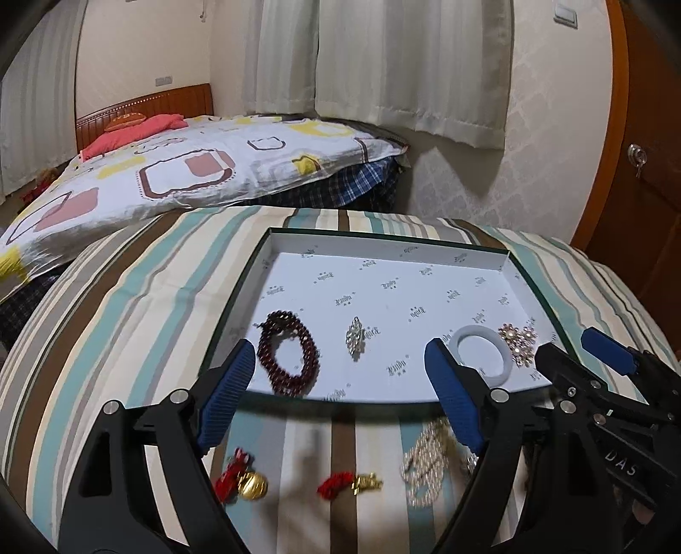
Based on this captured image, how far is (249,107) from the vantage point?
4.530 ft

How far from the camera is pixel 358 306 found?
0.263 meters

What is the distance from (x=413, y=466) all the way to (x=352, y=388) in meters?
0.079

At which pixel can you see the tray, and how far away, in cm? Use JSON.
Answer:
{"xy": [383, 245], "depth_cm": 32.0}

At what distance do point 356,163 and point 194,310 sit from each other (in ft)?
2.397

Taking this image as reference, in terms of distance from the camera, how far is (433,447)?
0.455 ft

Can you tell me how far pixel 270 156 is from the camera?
68.2 cm

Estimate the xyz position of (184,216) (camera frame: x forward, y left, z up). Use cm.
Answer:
(41.6, 28.7, 10.8)

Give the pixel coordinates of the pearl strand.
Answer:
(426, 465)

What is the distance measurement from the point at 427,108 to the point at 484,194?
1.226 ft

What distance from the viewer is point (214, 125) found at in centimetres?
124.6

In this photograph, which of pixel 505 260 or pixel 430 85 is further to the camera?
pixel 430 85

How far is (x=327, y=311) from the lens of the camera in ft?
0.839

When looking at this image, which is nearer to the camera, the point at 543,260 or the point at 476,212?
the point at 543,260

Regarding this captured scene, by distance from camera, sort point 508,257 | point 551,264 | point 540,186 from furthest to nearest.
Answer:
point 540,186 > point 551,264 > point 508,257

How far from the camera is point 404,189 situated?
3.440 feet

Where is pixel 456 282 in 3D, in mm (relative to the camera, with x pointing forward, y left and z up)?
(304, -143, -9)

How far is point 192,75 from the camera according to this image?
1669 millimetres

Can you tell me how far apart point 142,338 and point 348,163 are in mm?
756
